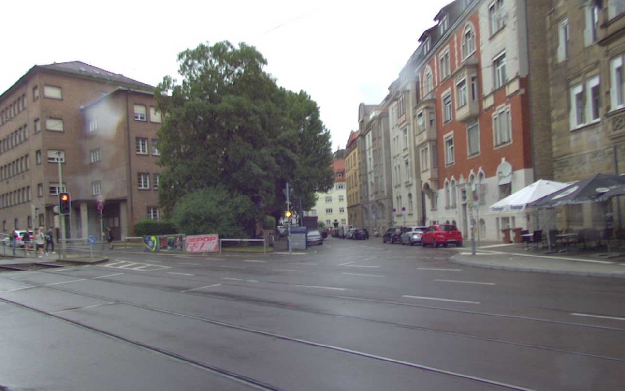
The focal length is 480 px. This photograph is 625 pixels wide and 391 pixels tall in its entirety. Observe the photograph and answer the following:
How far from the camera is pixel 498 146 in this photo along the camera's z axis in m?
32.2

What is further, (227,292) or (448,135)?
(448,135)

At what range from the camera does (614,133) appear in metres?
20.1

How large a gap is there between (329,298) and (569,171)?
2008cm

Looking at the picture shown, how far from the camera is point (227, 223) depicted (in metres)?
30.8

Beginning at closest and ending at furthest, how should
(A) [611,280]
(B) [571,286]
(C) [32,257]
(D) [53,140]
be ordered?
(B) [571,286] < (A) [611,280] < (C) [32,257] < (D) [53,140]

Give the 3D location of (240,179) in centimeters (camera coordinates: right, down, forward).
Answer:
(-506, -110, 3346)

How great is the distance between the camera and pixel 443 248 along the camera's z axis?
30457 mm

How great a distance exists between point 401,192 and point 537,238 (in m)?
27.9

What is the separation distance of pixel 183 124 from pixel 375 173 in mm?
37243

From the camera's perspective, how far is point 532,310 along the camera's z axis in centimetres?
730

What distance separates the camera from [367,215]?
79247 mm

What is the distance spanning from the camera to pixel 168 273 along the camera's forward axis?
1550 centimetres

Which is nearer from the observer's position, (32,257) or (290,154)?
(32,257)

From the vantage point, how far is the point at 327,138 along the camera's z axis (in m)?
64.9

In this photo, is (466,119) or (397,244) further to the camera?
(397,244)

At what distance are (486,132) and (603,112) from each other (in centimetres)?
1184

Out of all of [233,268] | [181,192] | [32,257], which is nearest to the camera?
[233,268]

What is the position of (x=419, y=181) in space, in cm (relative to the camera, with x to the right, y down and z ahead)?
(1106, -137, 5105)

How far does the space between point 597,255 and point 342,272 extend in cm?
1047

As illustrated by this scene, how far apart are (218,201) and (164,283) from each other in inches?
769

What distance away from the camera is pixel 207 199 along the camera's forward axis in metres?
31.3

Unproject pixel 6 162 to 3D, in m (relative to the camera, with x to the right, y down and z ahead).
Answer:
(-37.67, -3.91, 57.52)
